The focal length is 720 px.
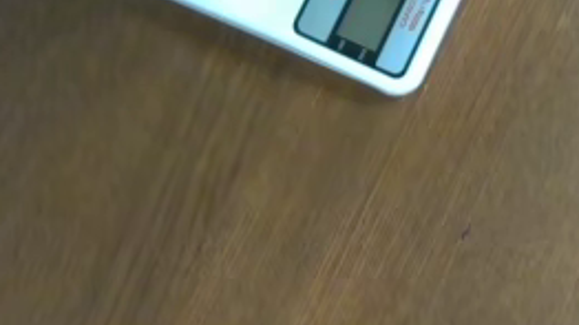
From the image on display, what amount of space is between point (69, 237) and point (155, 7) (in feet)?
0.393

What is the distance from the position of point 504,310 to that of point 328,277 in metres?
0.082

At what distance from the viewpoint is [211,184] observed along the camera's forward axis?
1.163ft

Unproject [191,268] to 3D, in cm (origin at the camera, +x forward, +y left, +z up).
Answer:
(34.9, 4.4, -5.0)

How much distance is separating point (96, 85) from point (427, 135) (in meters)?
0.167

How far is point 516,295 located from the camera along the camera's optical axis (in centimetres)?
30.6

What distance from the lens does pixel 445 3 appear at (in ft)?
1.066

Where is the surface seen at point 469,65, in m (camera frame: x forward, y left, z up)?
(0.331, -0.085, 0.046)

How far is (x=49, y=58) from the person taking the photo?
0.391m

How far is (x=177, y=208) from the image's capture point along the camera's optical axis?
0.357 m

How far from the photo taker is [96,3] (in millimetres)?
390

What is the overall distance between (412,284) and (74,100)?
0.625 ft

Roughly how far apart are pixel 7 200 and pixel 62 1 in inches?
4.07

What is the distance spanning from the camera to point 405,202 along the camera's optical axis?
328mm

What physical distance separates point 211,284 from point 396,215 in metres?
0.092

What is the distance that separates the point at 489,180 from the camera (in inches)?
12.55

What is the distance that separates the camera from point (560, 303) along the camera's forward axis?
0.300m

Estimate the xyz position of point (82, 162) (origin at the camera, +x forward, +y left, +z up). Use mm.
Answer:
(374, 97, 0)
